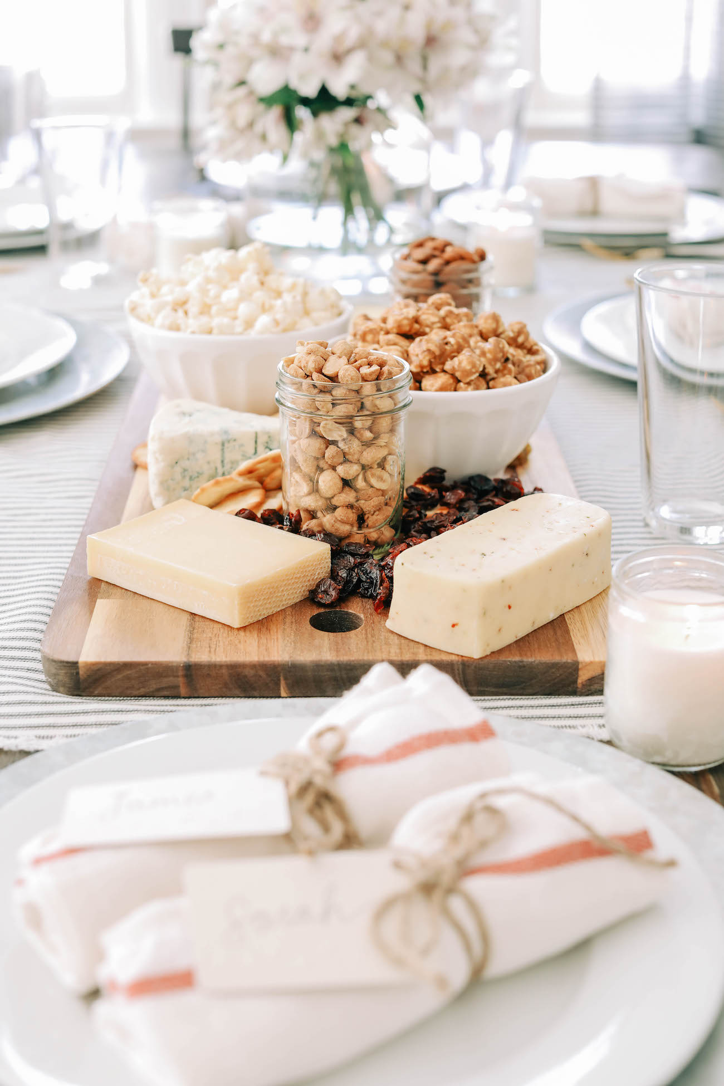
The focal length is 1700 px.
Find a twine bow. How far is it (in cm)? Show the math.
Location: (449, 888)
Opposite edges: (378, 946), (571, 811)
Apparent size = √((571 - 378)² + (946 - 811)²) = 236 px
Real size ≈ 8.6 cm
Depth = focal length × real size / apparent size = 1700 × 8.6 / 236 = 61.9 cm
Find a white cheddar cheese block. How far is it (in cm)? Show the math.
Location: (208, 563)
Opposite edges: (88, 547), (327, 576)
Apparent size = √((327 - 88)² + (576 - 547)²) = 241 px
Real size ≈ 13.7 cm
Depth = focal length × real size / apparent size = 1700 × 13.7 / 241 = 96.6 cm
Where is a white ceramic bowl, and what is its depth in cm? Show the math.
Location: (224, 361)
Opposite edges: (146, 365), (345, 334)
Apparent size = √((345 - 146)² + (365 - 334)²) = 201 px
Real size ≈ 14.7 cm
Depth = focal length × real size / apparent size = 1700 × 14.7 / 201 = 124.3 cm
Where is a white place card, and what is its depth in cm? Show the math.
Location: (291, 922)
Opposite edges: (193, 926), (406, 885)
Apparent size = √((406 - 193)² + (926 - 885)²) = 217 px
Real size ≈ 7.8 cm
Depth = focal length × real size / apparent size = 1700 × 7.8 / 217 = 61.1 cm
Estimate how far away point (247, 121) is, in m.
1.550
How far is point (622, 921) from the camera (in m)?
0.665
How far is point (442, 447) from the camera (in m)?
1.127
